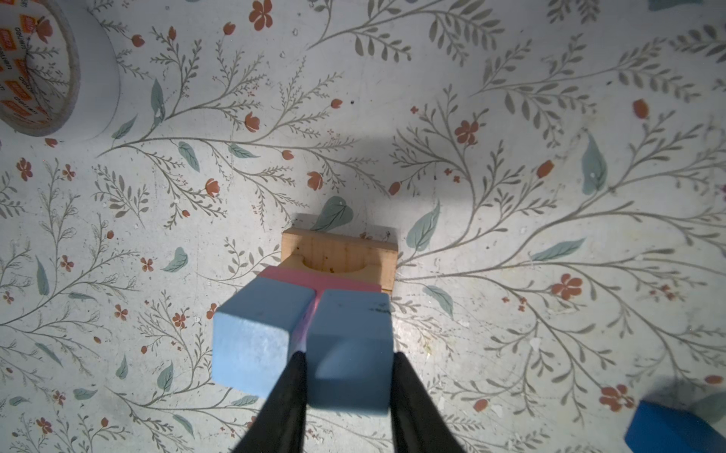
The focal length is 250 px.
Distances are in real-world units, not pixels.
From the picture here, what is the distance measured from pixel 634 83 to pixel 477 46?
8.1cm

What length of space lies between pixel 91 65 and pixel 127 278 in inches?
5.86

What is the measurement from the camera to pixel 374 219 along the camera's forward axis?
167 mm

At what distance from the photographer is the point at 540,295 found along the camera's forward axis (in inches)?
6.18

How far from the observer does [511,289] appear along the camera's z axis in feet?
0.523

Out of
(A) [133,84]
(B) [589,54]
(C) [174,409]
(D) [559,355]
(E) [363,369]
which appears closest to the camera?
(E) [363,369]

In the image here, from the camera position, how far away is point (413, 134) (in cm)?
15.4

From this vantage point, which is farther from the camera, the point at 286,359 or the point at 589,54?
the point at 589,54

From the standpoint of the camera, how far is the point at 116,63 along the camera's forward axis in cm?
18.0

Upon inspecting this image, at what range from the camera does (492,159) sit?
0.488 feet

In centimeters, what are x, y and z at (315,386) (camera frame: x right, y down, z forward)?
(-1.2, 5.3, 8.7)

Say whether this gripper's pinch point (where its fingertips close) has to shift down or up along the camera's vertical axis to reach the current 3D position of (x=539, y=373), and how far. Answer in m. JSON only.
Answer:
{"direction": "down", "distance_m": 0.043}

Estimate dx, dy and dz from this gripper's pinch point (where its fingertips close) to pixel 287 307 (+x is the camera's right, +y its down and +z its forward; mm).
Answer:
(-23, -19, 5)

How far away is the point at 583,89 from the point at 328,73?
0.141 m

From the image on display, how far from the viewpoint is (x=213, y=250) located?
19.3 centimetres

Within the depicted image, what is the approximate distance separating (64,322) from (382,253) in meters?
0.303

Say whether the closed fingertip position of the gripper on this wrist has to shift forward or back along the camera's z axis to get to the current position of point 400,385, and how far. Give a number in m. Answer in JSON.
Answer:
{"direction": "back", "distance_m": 0.017}

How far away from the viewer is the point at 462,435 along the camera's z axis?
182mm

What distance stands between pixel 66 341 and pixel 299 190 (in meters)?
0.272

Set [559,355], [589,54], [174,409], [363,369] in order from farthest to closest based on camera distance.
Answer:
1. [174,409]
2. [559,355]
3. [589,54]
4. [363,369]

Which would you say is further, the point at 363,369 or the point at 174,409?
the point at 174,409

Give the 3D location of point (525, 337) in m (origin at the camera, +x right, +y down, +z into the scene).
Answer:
(0.113, 0.070, 0.163)

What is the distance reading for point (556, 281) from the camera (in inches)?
6.06

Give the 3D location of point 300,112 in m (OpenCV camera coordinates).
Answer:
(-0.032, -0.066, 0.164)

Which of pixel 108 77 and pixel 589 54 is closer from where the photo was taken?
pixel 589 54

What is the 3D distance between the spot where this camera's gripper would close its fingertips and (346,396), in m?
0.010

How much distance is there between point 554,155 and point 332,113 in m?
0.131
